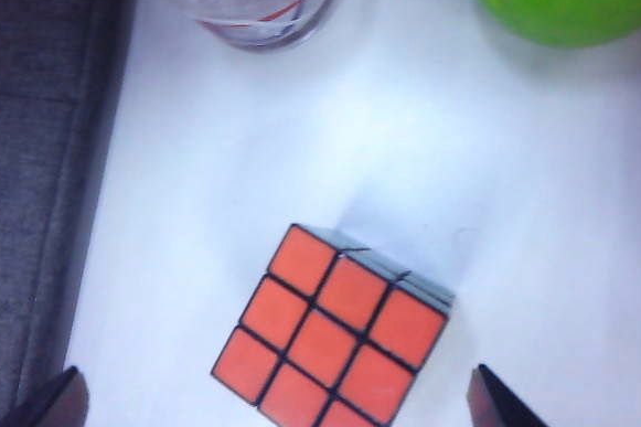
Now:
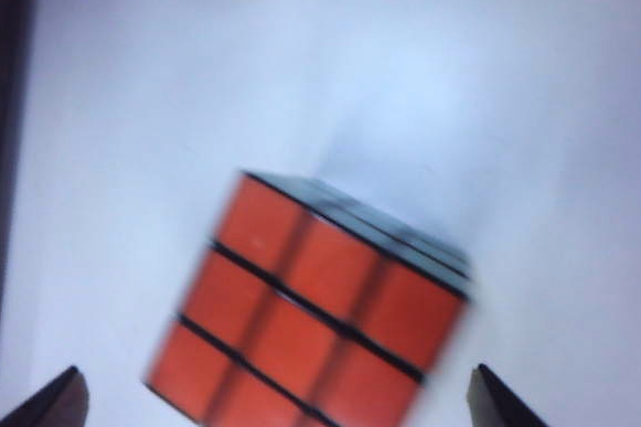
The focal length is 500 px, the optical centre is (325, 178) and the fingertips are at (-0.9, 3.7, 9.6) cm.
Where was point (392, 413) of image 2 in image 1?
[394, 398]
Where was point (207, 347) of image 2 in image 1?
[259, 346]
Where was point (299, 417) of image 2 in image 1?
[326, 400]
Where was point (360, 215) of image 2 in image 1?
[373, 258]
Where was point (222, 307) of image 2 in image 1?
[272, 318]
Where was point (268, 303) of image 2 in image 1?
[306, 317]
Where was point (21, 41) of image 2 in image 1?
[108, 115]
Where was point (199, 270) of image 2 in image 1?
[256, 291]
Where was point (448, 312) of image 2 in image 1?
[436, 328]
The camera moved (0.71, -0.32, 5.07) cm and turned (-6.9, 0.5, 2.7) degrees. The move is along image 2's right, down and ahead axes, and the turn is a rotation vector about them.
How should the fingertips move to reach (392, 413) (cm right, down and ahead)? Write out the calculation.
Match in image 1: (394, 398)
Lens distortion: small
Without the rotation = (394, 398) rotated by (6.9, -0.5, -2.7) degrees = (395, 326)
Parallax in y = 326 − 413 = -87 px
Pixels from centre = 326 − 178 = 148 px
Depth = (focal length × move down − pixels from centre × move ahead) / parallax = (500 × (-0.32) − 148 × 5.07) / (-87) = (-160 − 750.36) / (-87) = -910.36 / (-87) = 10.5 cm
Right of the camera = (x − centre x) × depth / focal length = (392 − 325) × 10.5 / 500 = 1.4 cm
Down from the camera = (y − centre y) × depth / focal length = (413 − 178) × 10.5 / 500 = 4.9 cm
From the fingertips = (right, down, depth) − fingertips = (1.4, 4.9, 10.5) − (-0.9, 3.7, 9.6) = (2.3, 1.2, 0.9) cm
Is that point where the fingertips would close? maybe
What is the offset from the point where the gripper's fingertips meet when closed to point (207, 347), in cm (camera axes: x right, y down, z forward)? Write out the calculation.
Match in image 1: (259, 346)
Lens distortion: small
Without the rotation = (259, 346) rotated by (6.9, -0.5, -2.7) degrees = (263, 284)
Parallax in y = 284 − 347 = -63 px
Pixels from centre = 284 − 178 = 106 px
Depth = (focal length × move down − pixels from centre × move ahead) / parallax = (500 × (-0.32) − 106 × 5.07) / (-63) = (-160 − 537.42) / (-63) = -697.42 / (-63) = 11.1 cm
Right of the camera = (x − centre x) × depth / focal length = (207 − 325) × 11.1 / 500 = -2.6 cm
Down from the camera = (y − centre y) × depth / focal length = (347 − 178) × 11.1 / 500 = 3.8 cm
From the fingertips = (right, down, depth) − fingertips = (-2.6, 3.8, 11.1) − (-0.9, 3.7, 9.6) = (-1.7, 0.1, 1.5) cm
Is that point where the fingertips would close? maybe
